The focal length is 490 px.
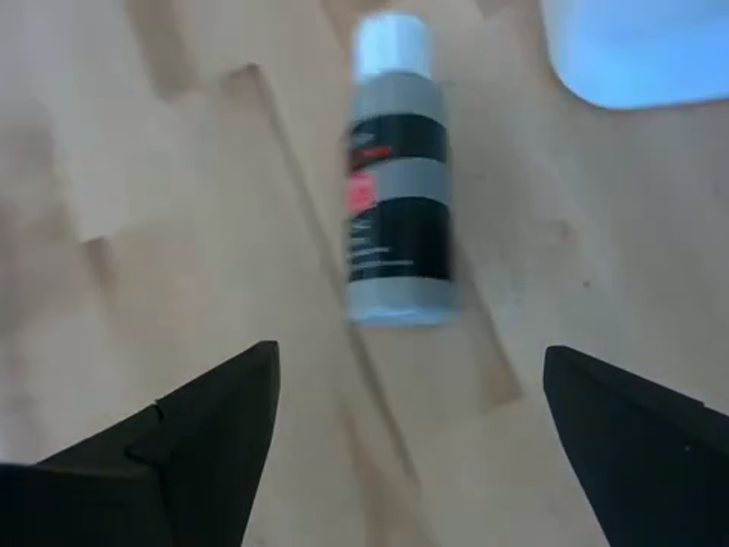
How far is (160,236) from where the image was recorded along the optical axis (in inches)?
7.32

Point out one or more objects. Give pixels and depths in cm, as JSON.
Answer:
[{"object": "white cap", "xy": [392, 47], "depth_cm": 15.9}]

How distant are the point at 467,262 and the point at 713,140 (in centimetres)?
9.7

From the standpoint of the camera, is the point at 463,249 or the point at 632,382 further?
the point at 463,249

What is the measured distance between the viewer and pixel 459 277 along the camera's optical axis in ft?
0.560

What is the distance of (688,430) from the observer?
6.6 cm

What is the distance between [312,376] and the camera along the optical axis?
170 mm

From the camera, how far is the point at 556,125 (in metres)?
0.177

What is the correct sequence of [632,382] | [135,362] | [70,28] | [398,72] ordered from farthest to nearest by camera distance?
[70,28] > [135,362] > [398,72] > [632,382]

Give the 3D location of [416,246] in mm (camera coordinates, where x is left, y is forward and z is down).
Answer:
(-15, 143, -8)

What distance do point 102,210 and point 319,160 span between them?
0.285 feet

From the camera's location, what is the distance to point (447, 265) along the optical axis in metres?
0.147

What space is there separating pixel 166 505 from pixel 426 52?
0.151 m

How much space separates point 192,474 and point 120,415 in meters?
0.127

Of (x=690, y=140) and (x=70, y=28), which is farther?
(x=70, y=28)

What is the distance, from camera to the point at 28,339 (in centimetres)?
18.4

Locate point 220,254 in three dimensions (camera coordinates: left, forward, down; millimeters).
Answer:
(53, 182, -7)

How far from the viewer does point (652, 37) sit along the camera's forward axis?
0.157m
